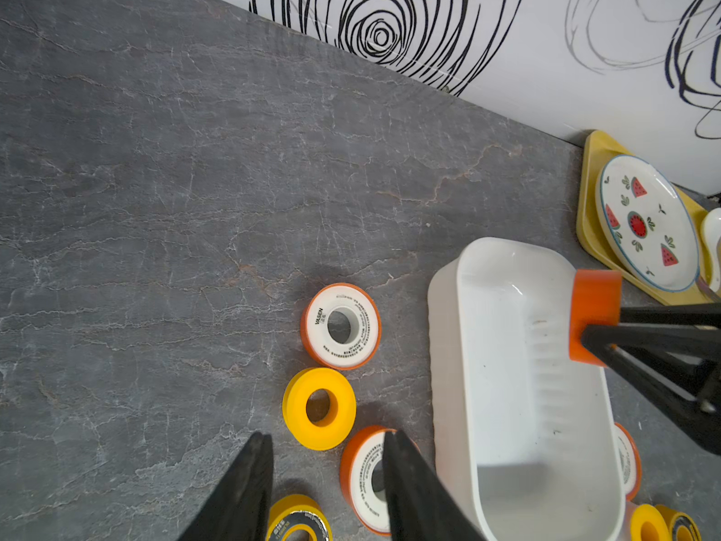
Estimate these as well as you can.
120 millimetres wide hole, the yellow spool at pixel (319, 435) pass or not Yes
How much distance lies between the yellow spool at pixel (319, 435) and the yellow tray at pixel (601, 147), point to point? 587 millimetres
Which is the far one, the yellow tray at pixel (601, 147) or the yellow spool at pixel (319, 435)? The yellow tray
